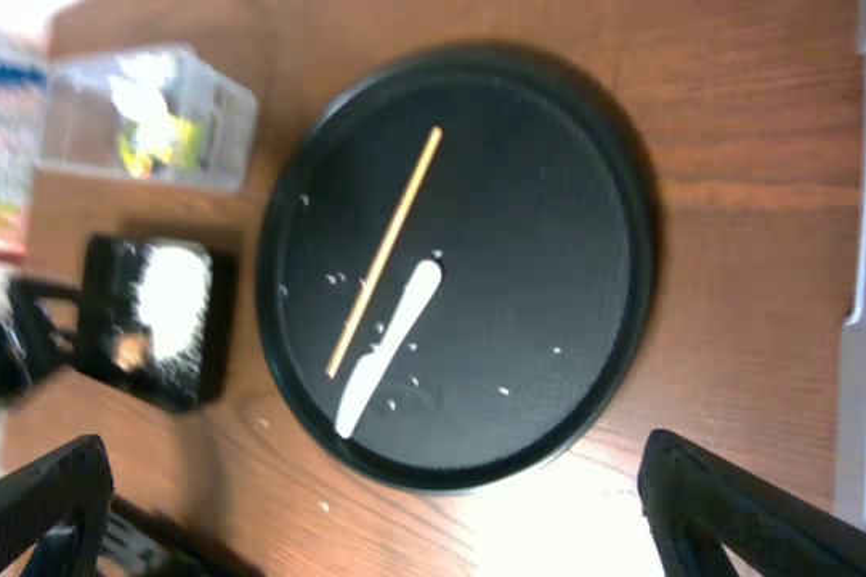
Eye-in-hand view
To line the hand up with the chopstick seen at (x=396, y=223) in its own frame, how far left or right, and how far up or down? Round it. Go 2 cm to the right and 7 cm down.
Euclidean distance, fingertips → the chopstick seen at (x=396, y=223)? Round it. Estimated at 38 cm.
